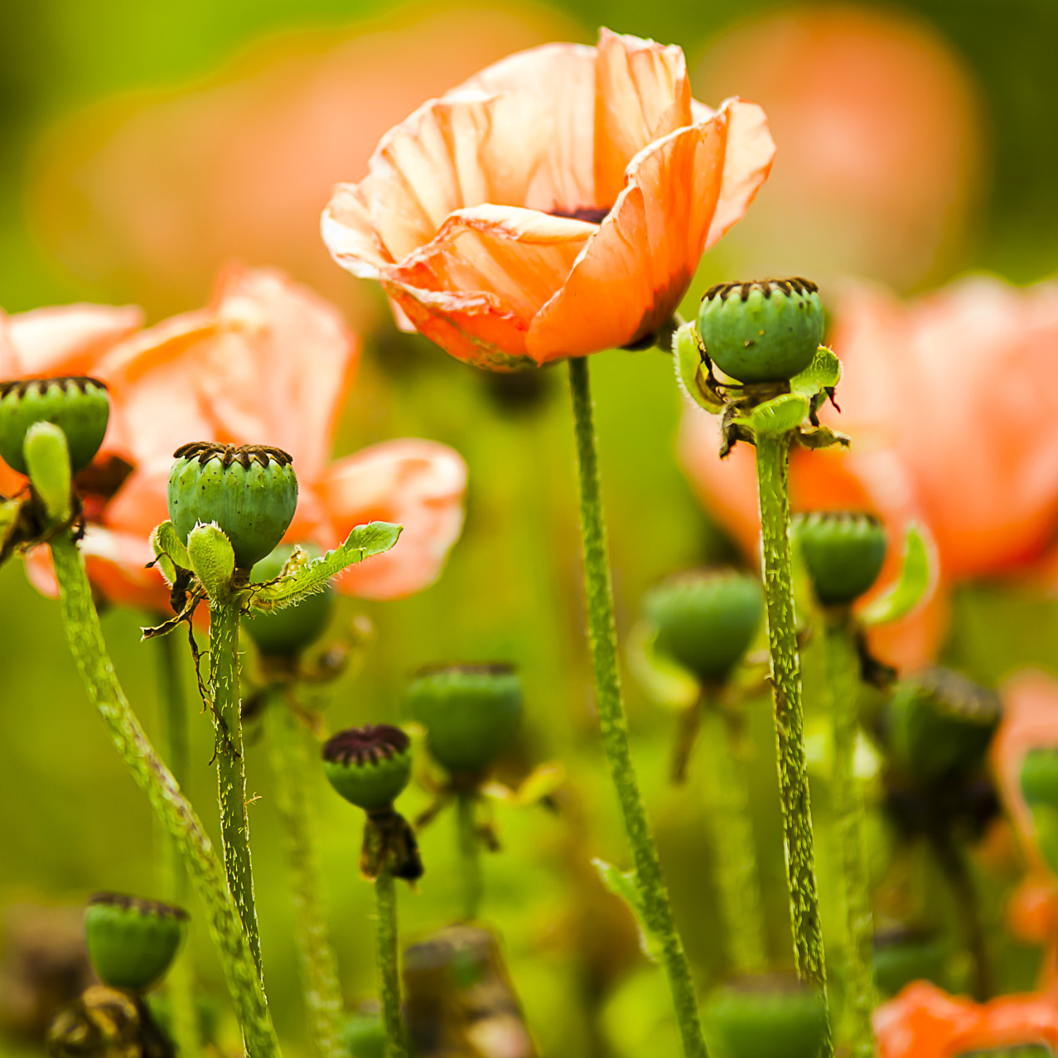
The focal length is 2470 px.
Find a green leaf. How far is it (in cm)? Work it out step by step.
Location: (323, 568)
Endpoints: (248, 608), (399, 526)
Size in pixels = √((399 - 248)² + (608 - 526)²) = 172 px
Real size ≈ 2.9 cm
Depth = focal length · real size / size in pixels = 2470 · 2.9 / 172 = 41.6 cm
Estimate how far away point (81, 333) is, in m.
0.527
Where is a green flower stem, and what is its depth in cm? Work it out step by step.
Location: (788, 708)
Endpoints: (765, 435), (809, 982)
Size in pixels = √((809 - 765)² + (982 - 435)²) = 549 px
Real size ≈ 9.6 cm
Depth = focal length · real size / size in pixels = 2470 · 9.6 / 549 = 43.2 cm
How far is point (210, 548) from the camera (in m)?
0.415
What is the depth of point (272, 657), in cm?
51.2
